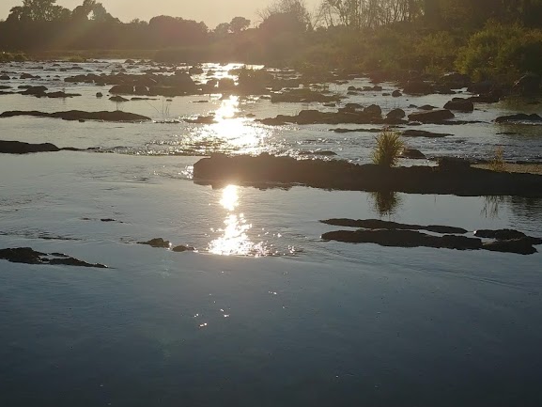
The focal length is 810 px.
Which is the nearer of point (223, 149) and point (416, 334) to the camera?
point (416, 334)

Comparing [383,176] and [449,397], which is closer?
[449,397]

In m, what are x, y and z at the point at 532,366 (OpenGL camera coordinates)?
(2.08, -1.30, -6.67)

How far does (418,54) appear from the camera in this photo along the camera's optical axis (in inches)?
2522

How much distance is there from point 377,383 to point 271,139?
16.4 meters

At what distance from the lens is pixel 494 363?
6710 mm

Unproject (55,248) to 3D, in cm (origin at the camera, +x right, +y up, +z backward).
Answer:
(-262, -55, -975)

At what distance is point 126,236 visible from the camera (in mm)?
10582

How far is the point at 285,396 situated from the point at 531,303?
341 centimetres

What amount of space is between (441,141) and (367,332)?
15.2 meters

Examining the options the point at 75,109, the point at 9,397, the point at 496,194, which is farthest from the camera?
the point at 75,109

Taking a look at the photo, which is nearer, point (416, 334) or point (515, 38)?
point (416, 334)

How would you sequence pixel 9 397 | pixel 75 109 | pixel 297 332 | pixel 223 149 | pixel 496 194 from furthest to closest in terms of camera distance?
pixel 75 109, pixel 223 149, pixel 496 194, pixel 297 332, pixel 9 397

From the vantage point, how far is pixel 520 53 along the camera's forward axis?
4455 cm

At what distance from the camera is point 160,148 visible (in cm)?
2002

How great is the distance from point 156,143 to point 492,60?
32.0m

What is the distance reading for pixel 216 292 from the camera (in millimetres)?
8225

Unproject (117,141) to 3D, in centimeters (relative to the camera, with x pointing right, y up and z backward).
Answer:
(-404, 164, -2125)

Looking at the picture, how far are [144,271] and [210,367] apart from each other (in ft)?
9.06

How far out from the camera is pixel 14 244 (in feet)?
32.3

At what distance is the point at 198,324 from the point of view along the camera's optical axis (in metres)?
7.29

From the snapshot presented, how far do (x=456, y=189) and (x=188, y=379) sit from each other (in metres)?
9.12

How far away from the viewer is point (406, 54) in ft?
213
